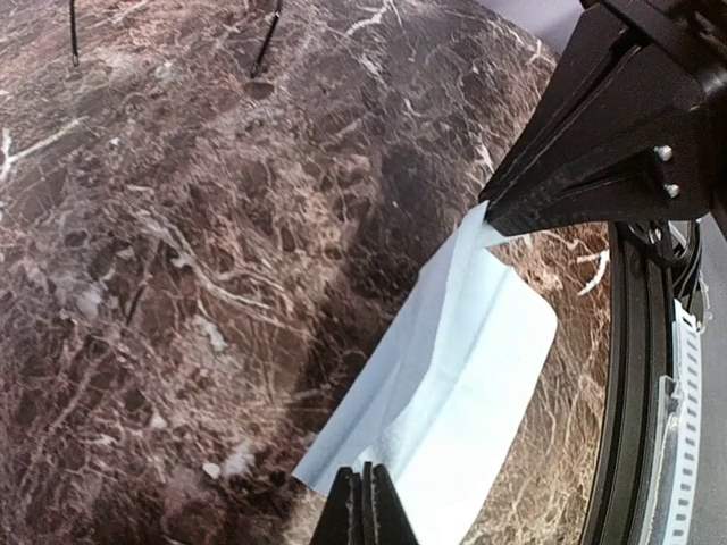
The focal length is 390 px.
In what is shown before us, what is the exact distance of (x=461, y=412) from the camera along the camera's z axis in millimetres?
148

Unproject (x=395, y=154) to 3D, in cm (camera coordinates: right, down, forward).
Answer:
(2.2, -6.2, 19.6)

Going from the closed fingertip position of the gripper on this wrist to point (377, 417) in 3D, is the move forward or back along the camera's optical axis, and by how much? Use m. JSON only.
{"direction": "forward", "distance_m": 0.039}

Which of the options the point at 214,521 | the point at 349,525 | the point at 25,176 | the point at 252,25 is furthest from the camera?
the point at 252,25

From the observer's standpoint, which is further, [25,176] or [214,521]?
[25,176]

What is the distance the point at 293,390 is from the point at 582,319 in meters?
0.161

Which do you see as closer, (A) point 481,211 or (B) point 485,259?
(A) point 481,211

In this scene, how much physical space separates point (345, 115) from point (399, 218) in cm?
6.7

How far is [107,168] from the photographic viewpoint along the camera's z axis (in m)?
0.145

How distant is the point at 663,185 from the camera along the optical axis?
0.311 ft

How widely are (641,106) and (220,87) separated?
187 millimetres

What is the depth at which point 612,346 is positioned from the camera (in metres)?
0.193

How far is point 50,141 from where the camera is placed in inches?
5.53

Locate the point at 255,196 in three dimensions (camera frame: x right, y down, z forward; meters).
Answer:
(-0.042, -0.033, 0.162)

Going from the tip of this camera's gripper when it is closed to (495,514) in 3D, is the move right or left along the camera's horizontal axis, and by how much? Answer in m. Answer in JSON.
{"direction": "right", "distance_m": 0.058}

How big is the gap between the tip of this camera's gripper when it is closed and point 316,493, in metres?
0.041

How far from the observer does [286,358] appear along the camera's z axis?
0.457 ft

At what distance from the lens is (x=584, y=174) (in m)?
0.094

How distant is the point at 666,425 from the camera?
0.180 meters

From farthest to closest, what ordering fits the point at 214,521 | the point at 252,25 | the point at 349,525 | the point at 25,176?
1. the point at 252,25
2. the point at 25,176
3. the point at 214,521
4. the point at 349,525

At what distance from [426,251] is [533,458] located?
10.9 centimetres

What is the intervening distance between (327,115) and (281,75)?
0.127ft

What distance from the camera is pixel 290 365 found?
139 millimetres

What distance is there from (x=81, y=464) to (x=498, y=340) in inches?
6.92

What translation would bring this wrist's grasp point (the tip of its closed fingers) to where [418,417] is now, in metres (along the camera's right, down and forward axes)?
(0.022, 0.000, 0.047)

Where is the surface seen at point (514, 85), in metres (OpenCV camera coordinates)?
(0.129, -0.151, 0.271)

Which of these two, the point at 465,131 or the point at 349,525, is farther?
the point at 465,131
